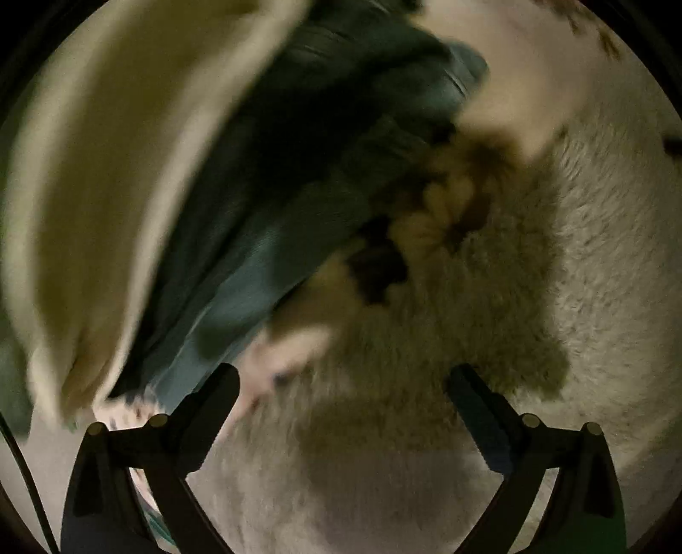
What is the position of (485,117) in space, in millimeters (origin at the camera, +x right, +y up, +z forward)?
(74, 89, 100)

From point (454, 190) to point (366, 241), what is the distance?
5.2 centimetres

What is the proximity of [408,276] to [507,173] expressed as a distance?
3.03 inches

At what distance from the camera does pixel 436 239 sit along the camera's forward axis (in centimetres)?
12.4

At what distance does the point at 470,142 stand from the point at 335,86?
7.3 centimetres

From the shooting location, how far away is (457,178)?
115 mm

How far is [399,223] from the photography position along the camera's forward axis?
0.13m

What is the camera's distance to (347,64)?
0.07m

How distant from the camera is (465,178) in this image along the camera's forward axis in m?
0.11

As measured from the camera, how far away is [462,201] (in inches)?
4.58

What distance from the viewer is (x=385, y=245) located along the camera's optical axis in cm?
13.0

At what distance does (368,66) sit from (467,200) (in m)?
0.08

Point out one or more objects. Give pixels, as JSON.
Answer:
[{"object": "blurred dark teal fabric pants", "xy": [273, 183]}, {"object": "cream fleecy blanket", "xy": [597, 256]}]

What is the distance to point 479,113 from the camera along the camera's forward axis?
10.0 centimetres

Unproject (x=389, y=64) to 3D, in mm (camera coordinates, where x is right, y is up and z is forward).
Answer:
(19, 93, 79)
